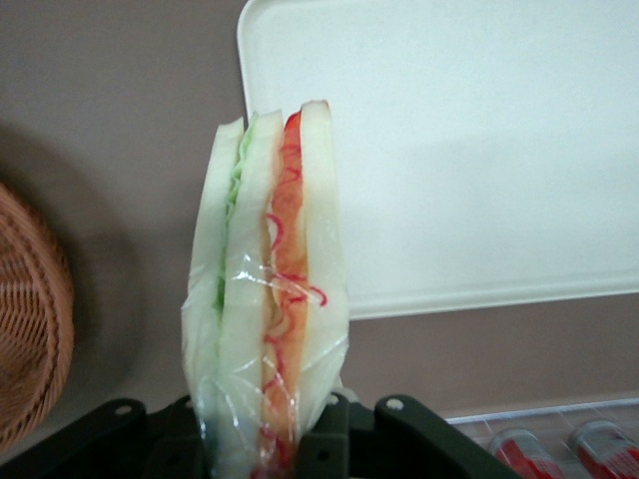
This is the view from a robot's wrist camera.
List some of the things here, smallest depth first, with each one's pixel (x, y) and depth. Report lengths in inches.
- white tray: [487, 151], 12.5 in
- brown wicker basket: [36, 288], 13.2 in
- red can: [602, 447], 14.6 in
- red can: [522, 451], 14.6 in

